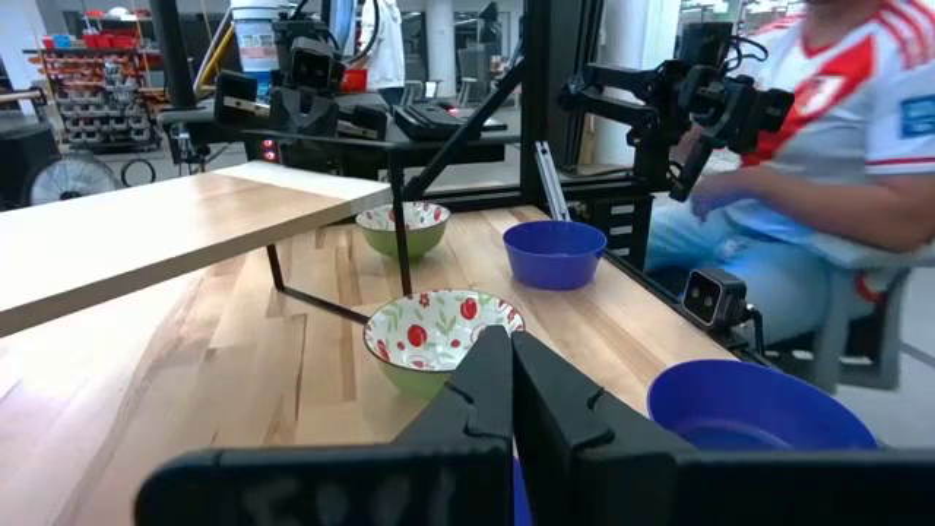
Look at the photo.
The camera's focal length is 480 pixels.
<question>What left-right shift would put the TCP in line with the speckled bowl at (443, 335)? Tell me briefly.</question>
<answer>Roughly 3.6 centimeters to the left.</answer>
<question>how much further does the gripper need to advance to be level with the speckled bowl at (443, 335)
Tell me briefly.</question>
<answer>26.9 centimeters more.</answer>
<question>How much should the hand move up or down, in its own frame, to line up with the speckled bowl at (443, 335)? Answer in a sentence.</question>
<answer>It's 14.0 centimeters down.</answer>
